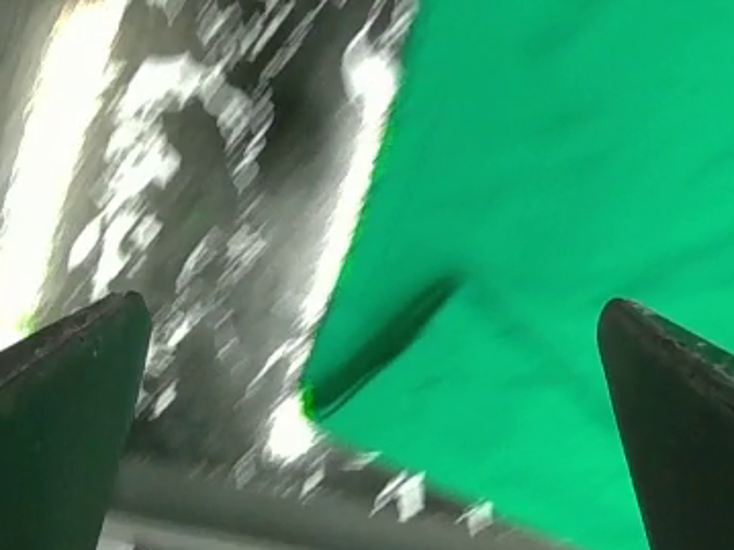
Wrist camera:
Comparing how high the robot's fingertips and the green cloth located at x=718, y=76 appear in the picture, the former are lower.
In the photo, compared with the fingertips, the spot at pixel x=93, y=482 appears lower.
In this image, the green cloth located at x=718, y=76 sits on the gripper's right.
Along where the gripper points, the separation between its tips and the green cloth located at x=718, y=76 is 7.0in.
